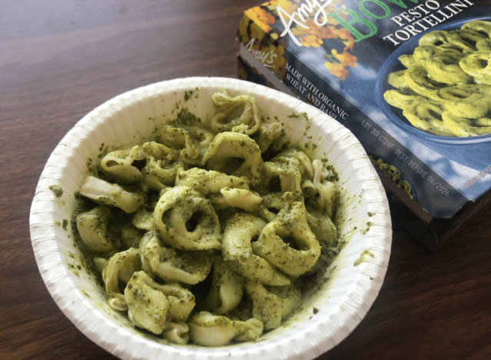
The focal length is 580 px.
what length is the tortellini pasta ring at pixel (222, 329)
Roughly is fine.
1 in
